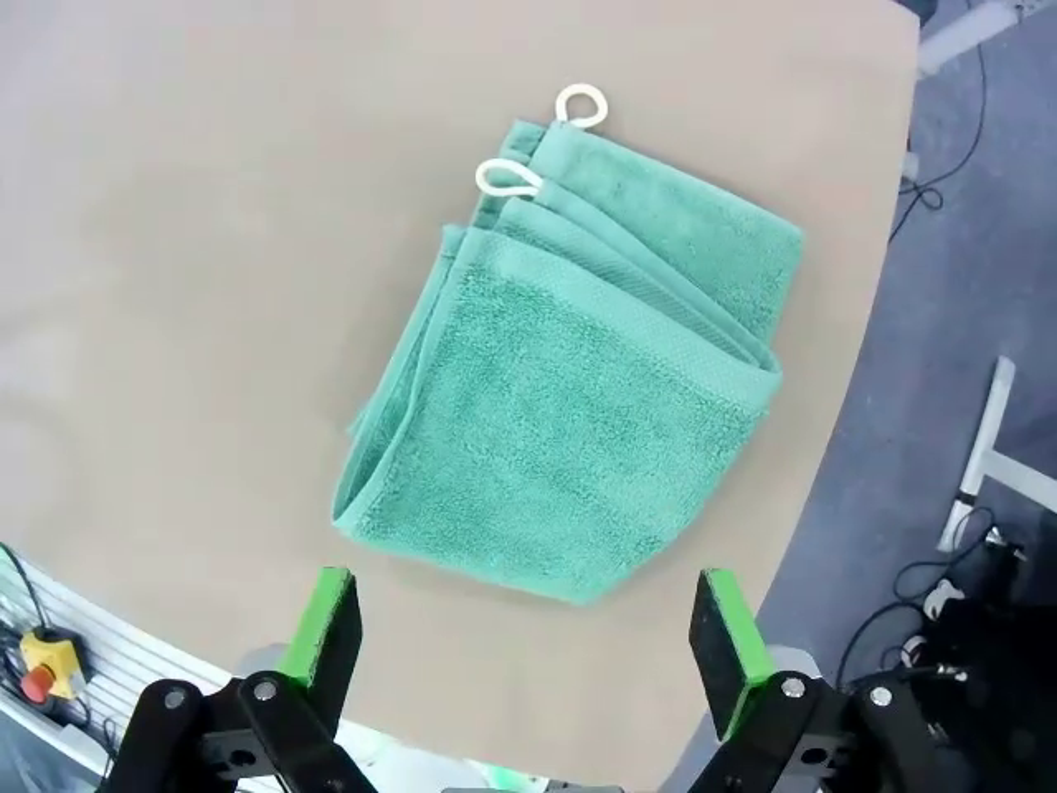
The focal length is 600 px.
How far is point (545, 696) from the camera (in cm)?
37.6
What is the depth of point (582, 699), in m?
0.375
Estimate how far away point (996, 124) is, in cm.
103.2
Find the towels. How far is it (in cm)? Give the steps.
Location: (570, 415)
Edge pixels: (416, 302), (738, 452)
Apparent size = sqrt((738 - 416)^2 + (452 - 302)^2) = 355 px
Actual size: about 18.8 cm
Distance = focal length * actual size / apparent size = 600 * 18.8 / 355 = 31.8 cm
